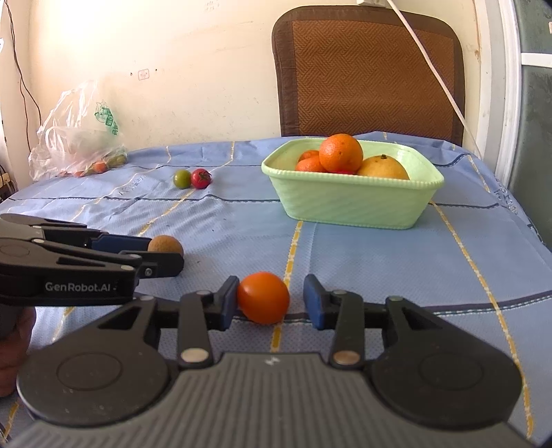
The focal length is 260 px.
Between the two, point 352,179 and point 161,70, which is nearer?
point 352,179

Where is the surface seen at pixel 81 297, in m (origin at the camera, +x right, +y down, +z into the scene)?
(-0.086, 0.034, 0.090)

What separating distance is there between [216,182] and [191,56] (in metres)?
0.32

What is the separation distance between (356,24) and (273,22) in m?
0.16

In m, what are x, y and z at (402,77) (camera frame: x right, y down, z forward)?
(0.246, -0.270, 0.379)

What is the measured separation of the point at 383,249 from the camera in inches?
7.76

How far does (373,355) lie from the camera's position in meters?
0.11

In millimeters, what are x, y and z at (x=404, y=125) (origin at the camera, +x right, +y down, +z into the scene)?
(258, -186, 424)

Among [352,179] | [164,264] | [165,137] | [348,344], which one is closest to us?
[348,344]

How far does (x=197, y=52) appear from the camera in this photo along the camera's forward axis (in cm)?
43.9

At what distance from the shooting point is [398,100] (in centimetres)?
40.2

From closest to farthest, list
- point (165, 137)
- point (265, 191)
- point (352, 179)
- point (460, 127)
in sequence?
point (352, 179), point (265, 191), point (460, 127), point (165, 137)

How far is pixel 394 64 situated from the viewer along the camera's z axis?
1.210 ft

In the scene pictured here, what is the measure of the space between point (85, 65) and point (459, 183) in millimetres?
901

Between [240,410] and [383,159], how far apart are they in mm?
229

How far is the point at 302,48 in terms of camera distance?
1.264 ft

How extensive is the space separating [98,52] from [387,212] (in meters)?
0.75

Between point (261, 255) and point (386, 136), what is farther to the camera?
point (386, 136)

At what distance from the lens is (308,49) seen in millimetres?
384

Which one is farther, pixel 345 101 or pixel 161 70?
pixel 161 70

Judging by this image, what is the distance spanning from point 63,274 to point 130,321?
0.04m

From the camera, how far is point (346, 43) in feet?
1.20

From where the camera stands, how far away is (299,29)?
0.36m
